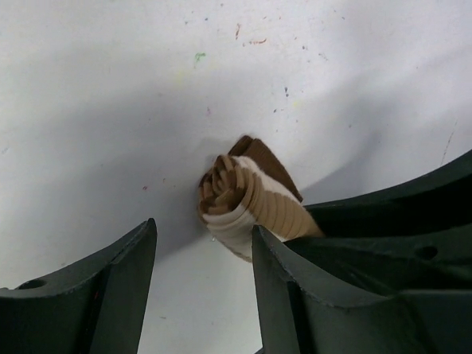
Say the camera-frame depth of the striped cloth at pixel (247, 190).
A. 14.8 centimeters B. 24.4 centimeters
A.
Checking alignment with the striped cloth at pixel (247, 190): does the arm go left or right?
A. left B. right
B.
